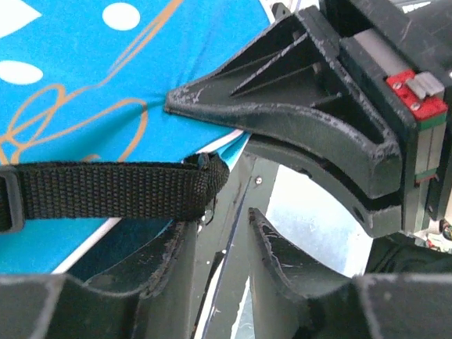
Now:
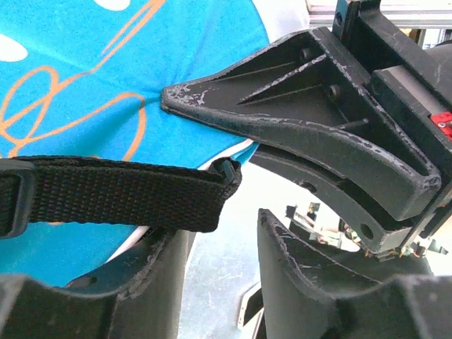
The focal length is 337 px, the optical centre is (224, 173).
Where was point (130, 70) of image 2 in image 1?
[135, 79]
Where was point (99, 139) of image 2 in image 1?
[97, 141]
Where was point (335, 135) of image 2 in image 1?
[300, 114]
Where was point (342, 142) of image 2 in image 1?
[307, 120]
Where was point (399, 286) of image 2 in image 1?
on the gripper
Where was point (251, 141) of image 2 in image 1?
[240, 131]
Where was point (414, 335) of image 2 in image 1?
on the gripper
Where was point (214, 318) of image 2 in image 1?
hidden
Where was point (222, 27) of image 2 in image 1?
[228, 28]
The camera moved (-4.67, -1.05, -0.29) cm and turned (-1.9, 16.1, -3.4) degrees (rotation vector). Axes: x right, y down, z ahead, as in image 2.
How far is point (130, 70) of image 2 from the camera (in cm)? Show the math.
Same point in image 1: (135, 79)
Lens distortion: small
Corrected for the turn = (135, 79) rotated by (1.9, -16.1, 3.4) degrees = (28, 45)
Shift in x = 28 − 130 = -102 px
Pixels from centre = 28 − 224 = -196 px
Depth = (focal length × move right − pixels from centre × move ahead) / shift = (337 × (-4.67) − (-196) × (-0.29)) / (-102) = (-1573.79 − 56.84) / (-102) = -1630.63 / (-102) = 16.0 cm
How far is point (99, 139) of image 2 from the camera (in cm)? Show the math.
Same point in image 1: (97, 141)
Lens distortion: small
Corrected for the turn = (97, 141) rotated by (1.9, -16.1, 3.4) degrees = (-25, 111)
Shift in x = -25 − 99 = -124 px
Pixels from centre = -25 − 224 = -249 px
Depth = (focal length × move right − pixels from centre × move ahead) / shift = (337 × (-4.67) − (-249) × (-0.29)) / (-124) = (-1573.79 − 72.21) / (-124) = -1646 / (-124) = 13.3 cm
